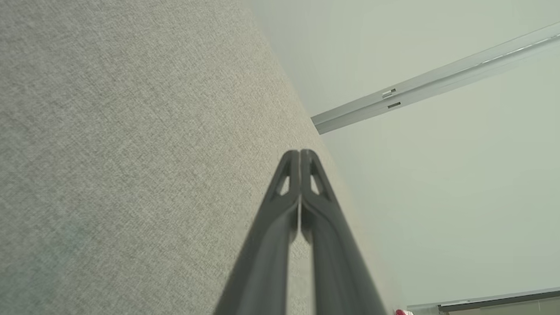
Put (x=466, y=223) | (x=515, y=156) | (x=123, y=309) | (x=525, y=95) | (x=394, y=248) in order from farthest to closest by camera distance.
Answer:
(x=394, y=248) > (x=466, y=223) > (x=515, y=156) > (x=525, y=95) > (x=123, y=309)

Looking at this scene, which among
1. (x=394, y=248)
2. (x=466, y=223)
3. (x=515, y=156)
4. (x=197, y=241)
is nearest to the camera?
(x=197, y=241)

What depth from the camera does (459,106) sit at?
0.723m

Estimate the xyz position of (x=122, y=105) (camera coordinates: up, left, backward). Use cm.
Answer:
(3.1, 9.3, -16.8)

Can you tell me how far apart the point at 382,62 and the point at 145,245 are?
0.694 m

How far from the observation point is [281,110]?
35.3 centimetres

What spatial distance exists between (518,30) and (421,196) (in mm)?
538

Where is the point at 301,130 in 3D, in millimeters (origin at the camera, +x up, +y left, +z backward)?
(38, -31, -391)

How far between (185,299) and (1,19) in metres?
0.173

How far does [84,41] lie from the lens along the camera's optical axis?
0.157 metres

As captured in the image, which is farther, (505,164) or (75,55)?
(505,164)

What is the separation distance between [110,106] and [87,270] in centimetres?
8.7

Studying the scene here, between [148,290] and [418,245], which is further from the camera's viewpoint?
[418,245]

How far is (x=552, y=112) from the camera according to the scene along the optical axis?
0.679m

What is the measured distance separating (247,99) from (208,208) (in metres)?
0.128

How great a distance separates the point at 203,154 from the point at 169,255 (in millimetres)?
73

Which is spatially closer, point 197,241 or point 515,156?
point 197,241

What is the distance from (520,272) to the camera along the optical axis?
1022mm

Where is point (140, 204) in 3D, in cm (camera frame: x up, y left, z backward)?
(-2.7, 7.9, -16.3)

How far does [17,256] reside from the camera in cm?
11.6

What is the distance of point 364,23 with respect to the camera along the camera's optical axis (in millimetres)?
650

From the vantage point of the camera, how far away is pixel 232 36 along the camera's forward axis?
29.8 cm

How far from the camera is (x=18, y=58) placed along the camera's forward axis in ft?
0.423
